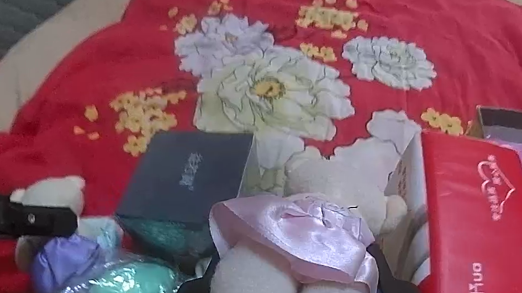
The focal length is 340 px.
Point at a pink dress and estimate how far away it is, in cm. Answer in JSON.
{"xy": [293, 255], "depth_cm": 9.0}
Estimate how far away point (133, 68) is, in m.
0.38
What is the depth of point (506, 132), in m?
0.27
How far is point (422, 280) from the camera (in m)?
0.12
